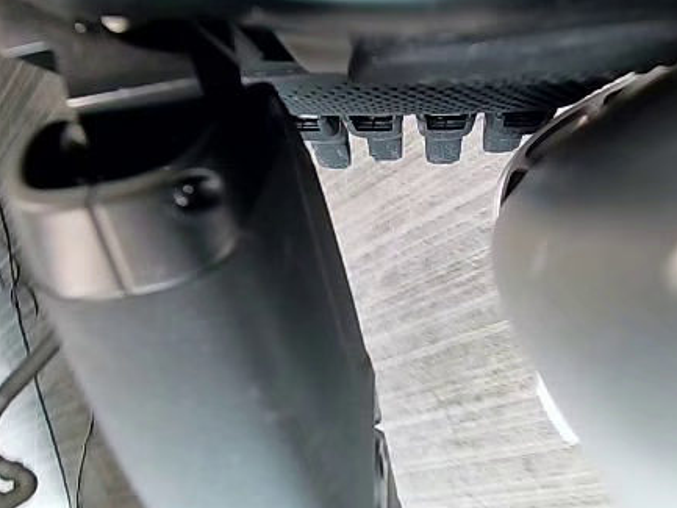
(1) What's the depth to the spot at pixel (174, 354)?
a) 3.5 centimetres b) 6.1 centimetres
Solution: b
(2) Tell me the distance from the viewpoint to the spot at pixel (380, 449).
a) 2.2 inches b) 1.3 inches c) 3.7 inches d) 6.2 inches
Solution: c
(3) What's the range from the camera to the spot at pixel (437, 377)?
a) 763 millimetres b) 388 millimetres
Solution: a
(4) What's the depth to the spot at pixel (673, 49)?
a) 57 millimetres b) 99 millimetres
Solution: a
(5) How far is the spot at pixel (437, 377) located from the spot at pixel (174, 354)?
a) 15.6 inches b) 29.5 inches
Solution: b
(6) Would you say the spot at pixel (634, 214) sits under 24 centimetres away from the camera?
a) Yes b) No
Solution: a
